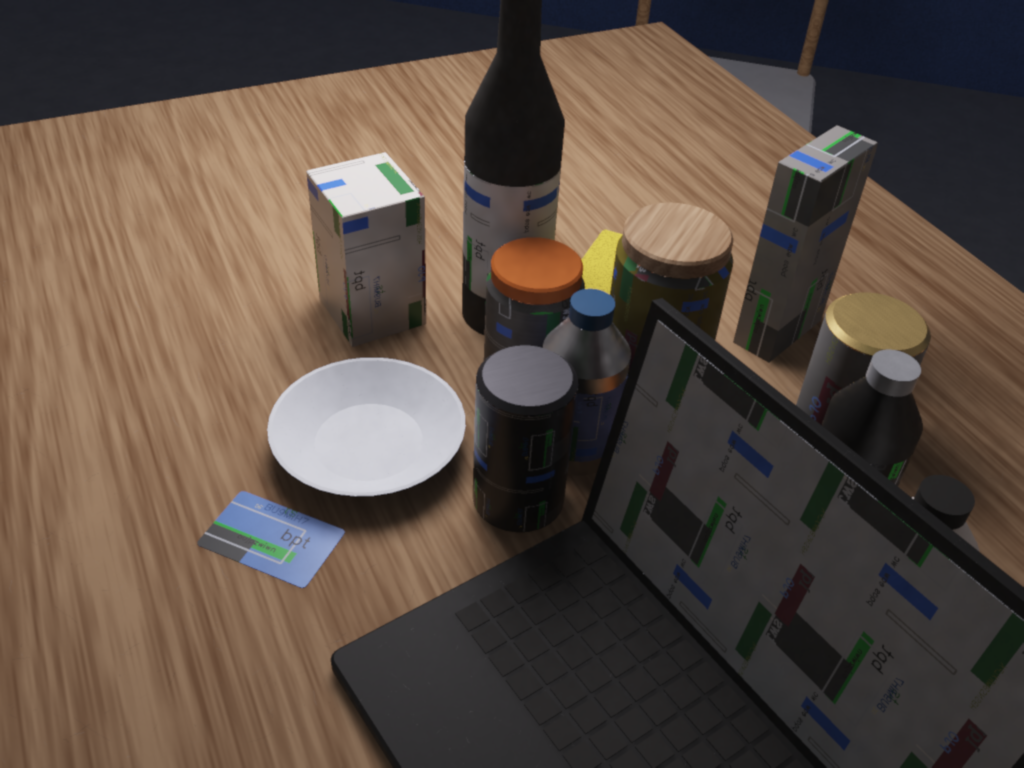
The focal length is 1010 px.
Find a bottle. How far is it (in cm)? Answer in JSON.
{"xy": [594, 372], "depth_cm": 68.7}
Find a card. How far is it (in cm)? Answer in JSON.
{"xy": [271, 539], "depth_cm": 69.5}
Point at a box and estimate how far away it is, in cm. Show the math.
Location: (369, 247)
Edge pixels: (362, 158), (381, 337)
Apparent size = √((381 - 362)² + (337 - 158)²) = 180 px
True size ≈ 14.7 cm
Depth = focal length · true size / apparent size = 1010 · 14.7 / 180 = 82.5 cm
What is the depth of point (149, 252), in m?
0.934
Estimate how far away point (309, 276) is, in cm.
91.8
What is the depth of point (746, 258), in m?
0.970
